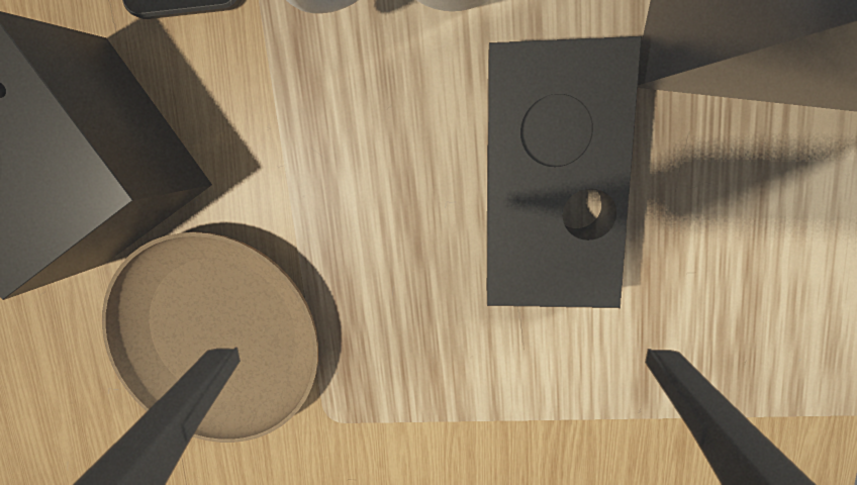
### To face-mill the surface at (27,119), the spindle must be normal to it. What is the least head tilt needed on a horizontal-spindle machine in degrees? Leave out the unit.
90

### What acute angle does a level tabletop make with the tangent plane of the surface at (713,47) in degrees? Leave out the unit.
90

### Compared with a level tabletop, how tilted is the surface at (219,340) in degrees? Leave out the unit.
0

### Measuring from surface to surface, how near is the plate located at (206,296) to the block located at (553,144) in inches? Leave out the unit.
4.4

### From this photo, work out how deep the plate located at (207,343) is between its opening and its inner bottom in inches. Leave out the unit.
0.7

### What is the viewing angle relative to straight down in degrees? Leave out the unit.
15

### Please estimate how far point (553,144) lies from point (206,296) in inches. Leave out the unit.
9.7

